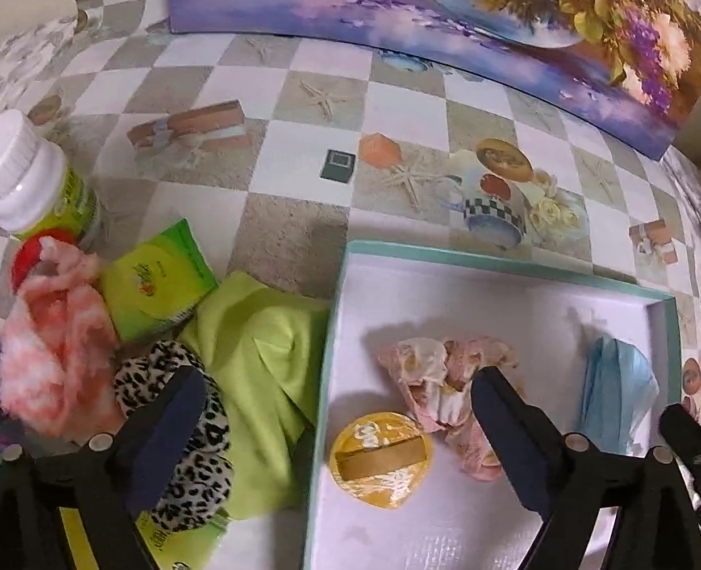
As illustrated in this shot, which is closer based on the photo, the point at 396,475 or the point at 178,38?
the point at 396,475

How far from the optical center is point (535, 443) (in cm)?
6.9

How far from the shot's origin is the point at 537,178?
247 millimetres

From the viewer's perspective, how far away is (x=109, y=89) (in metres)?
0.224

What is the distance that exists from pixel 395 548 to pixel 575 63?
42.5 cm

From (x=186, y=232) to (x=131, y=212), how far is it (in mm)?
64

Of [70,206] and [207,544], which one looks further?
[70,206]

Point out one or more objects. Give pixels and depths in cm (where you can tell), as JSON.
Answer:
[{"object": "pink floral scrunchie", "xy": [443, 384], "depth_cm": 16.1}, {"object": "blue face mask", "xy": [613, 395], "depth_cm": 17.2}, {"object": "pink fluffy cloth", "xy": [54, 338], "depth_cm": 12.1}, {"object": "green packet", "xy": [156, 276], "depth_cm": 16.5}, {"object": "leopard scrunchie", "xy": [190, 446]}, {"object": "white-capped bottle", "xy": [25, 179]}]

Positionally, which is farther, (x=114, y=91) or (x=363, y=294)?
(x=114, y=91)

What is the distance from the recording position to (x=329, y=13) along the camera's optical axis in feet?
0.789

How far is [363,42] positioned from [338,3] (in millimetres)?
45

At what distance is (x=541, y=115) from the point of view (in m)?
0.274

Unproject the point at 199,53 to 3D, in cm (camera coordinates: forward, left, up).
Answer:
(24.5, 13.7, 21.2)

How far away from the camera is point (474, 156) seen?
243mm

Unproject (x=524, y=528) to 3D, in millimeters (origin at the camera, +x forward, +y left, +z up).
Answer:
(168, -117, -162)

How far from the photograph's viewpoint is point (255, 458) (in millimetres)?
157

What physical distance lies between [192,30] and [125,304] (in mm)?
279

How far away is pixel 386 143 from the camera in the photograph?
235 mm
